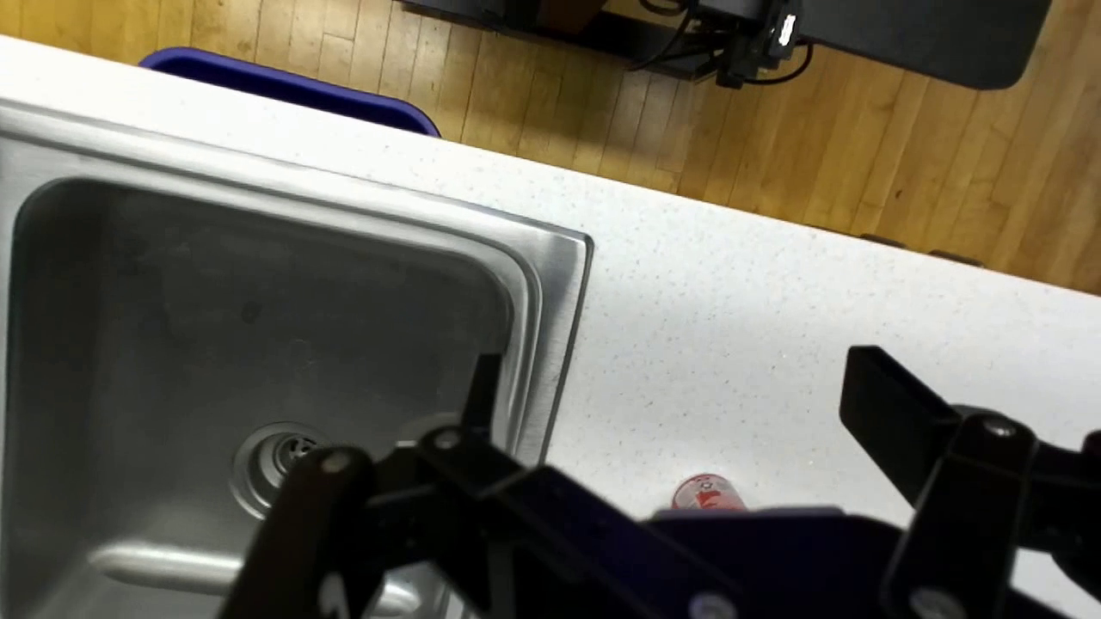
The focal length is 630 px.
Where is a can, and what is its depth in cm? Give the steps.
Pixel: (705, 491)
Edges: (676, 490), (736, 492)
Apparent size = √((736 − 676)² + (492 − 490)²) = 60 px
Actual size ≈ 4.9 cm
Distance from the camera = focal length × actual size / apparent size = 630 × 4.9 / 60 = 51.5 cm
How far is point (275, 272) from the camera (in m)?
0.59
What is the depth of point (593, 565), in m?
0.07
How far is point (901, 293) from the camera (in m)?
0.51
